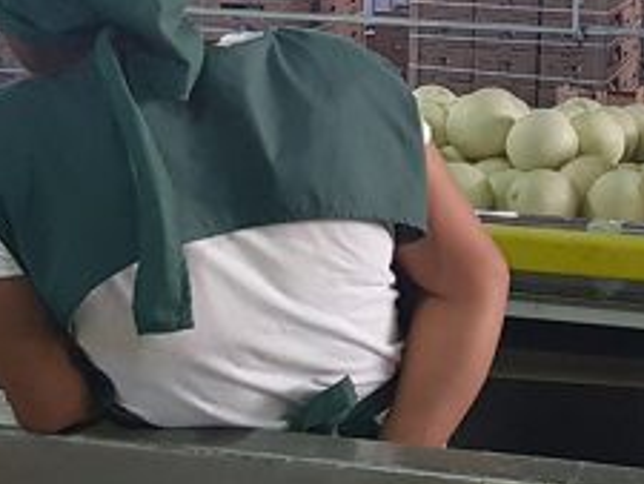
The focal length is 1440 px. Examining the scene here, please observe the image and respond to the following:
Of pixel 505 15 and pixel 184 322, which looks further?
pixel 505 15

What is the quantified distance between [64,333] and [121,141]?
7.7 inches

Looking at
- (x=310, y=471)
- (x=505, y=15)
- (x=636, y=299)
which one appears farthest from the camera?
(x=505, y=15)

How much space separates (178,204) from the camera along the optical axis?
132 cm

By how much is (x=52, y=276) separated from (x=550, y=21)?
6394mm

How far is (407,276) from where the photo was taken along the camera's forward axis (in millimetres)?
1542

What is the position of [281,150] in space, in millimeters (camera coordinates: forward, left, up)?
(1349, 35, 84)

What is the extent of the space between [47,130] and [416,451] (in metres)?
0.42

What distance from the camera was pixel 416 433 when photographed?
154cm

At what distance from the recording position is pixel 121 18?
1.27 m

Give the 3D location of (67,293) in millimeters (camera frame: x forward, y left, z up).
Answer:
(1320, 217, -44)

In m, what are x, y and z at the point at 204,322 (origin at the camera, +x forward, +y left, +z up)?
(1.37, 0.10, -0.07)

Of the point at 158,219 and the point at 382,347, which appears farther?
the point at 382,347

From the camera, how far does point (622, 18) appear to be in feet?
25.1

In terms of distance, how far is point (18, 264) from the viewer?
1.34 meters

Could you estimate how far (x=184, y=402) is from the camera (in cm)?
139

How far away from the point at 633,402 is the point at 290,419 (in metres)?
1.94

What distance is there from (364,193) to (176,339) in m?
0.22

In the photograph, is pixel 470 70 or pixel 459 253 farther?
pixel 470 70

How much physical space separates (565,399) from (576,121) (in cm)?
70

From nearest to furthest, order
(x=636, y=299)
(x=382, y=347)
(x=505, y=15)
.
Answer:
1. (x=382, y=347)
2. (x=636, y=299)
3. (x=505, y=15)

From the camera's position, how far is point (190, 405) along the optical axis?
4.55ft

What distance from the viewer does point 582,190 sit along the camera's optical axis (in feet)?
10.6
